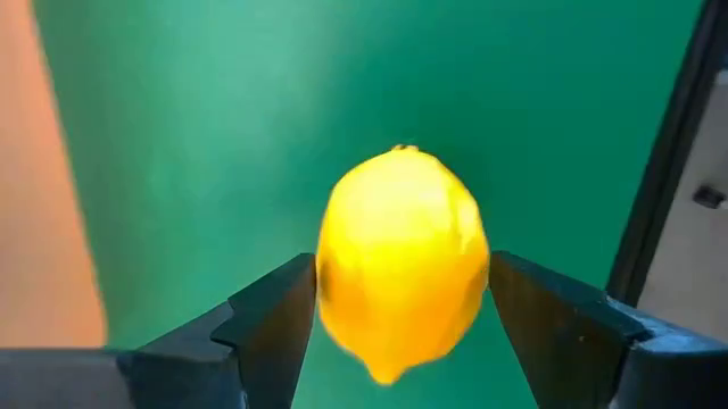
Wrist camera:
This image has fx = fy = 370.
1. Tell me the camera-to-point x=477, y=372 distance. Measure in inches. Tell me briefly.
Roughly 6.7 inches from the viewpoint.
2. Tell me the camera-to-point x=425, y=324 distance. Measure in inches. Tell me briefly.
Roughly 4.0 inches from the viewpoint.
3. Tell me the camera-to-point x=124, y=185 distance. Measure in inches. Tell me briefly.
Roughly 5.3 inches from the viewpoint.
